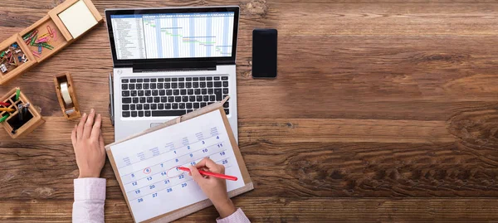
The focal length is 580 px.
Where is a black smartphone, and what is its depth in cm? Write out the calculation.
Position in the image: (264, 53)
Opposite edges: (264, 77), (265, 29)
Size in pixels = sqrt((265 - 264)^2 + (77 - 29)^2) = 48 px
Actual size: about 13.0 cm
Distance = focal length * actual size / size in pixels = 580 * 13.0 / 48 = 157.1 cm
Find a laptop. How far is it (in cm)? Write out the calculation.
Position in the image: (172, 63)
Opposite edges: (114, 94), (236, 30)
Size in pixels = sqrt((236 - 114)^2 + (94 - 30)^2) = 138 px
Actual size: about 36.8 cm
Distance = focal length * actual size / size in pixels = 580 * 36.8 / 138 = 154.7 cm
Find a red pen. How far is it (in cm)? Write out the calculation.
Position in the image: (212, 174)
Opposite edges: (178, 167), (236, 178)
Size in pixels = sqrt((236 - 178)^2 + (178 - 167)^2) = 59 px
Actual size: about 15.1 cm
Distance = focal length * actual size / size in pixels = 580 * 15.1 / 59 = 148.4 cm
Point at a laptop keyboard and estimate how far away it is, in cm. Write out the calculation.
Position in the image: (171, 95)
Opposite edges: (122, 99), (227, 89)
Size in pixels = sqrt((227 - 122)^2 + (99 - 89)^2) = 105 px
Actual size: about 28.2 cm
Distance = focal length * actual size / size in pixels = 580 * 28.2 / 105 = 155.8 cm
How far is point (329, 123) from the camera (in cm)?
156.9
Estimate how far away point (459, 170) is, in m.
1.570
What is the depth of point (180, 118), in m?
1.527
